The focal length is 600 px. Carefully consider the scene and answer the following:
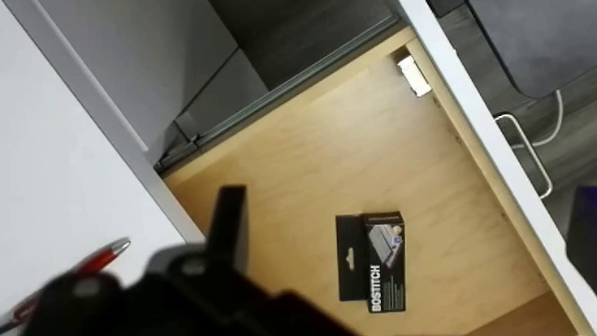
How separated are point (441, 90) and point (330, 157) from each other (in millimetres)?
153

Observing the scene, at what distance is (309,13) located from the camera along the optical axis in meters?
1.267

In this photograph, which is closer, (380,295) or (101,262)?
(101,262)

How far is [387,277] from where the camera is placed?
2.171 feet

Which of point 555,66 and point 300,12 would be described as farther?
point 300,12

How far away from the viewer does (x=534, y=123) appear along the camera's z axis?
134.5 cm

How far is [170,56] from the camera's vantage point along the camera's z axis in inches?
30.13

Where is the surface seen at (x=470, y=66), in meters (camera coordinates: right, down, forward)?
(0.379, -0.226, 1.309)

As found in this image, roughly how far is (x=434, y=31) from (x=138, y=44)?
1.119ft

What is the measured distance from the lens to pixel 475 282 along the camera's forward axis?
2.283ft

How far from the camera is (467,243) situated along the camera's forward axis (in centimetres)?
68.0

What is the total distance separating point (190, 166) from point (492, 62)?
938mm

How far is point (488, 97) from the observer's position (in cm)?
132.9

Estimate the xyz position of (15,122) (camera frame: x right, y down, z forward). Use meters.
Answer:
(-0.227, -0.036, 0.476)

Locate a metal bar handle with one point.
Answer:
(530, 148)

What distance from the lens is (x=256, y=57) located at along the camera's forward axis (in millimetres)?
1296

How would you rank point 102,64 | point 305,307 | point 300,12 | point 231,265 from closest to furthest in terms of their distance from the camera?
point 305,307 < point 231,265 < point 102,64 < point 300,12

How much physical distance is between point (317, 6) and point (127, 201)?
2.856 ft
